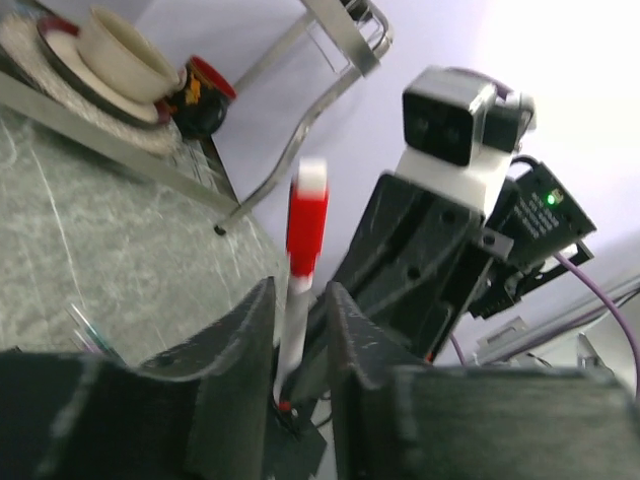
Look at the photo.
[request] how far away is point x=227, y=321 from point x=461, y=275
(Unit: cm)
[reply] 14.9 centimetres.
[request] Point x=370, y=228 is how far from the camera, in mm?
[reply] 205 millimetres.
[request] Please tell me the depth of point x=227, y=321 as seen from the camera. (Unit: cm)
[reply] 10.0 centimetres.
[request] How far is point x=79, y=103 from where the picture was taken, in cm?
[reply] 49.8 centimetres.
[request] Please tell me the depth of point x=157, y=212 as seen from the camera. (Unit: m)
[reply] 0.579 metres.
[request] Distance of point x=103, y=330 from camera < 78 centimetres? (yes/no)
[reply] Yes.
